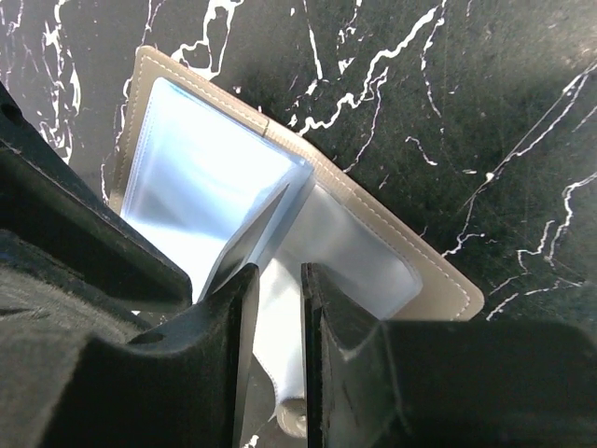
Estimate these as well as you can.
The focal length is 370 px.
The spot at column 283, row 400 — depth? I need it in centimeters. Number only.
18.9

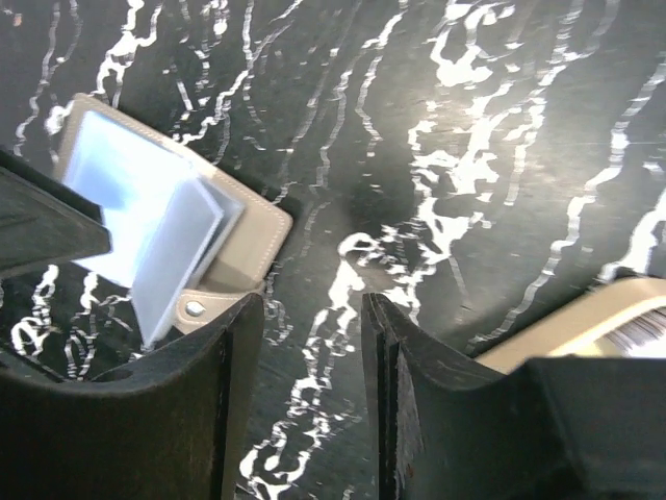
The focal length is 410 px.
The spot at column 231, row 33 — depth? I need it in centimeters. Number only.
23.3

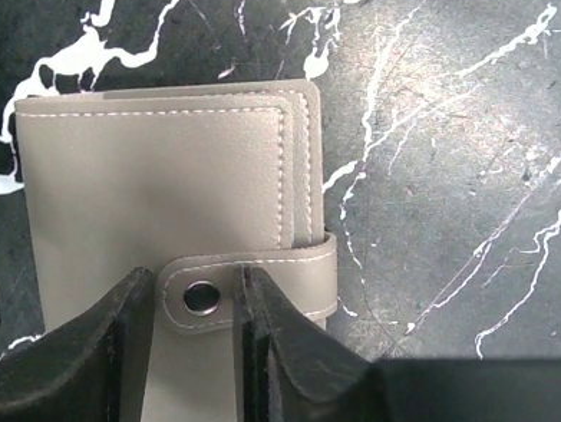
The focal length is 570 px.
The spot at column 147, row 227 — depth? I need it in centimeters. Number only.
14.5

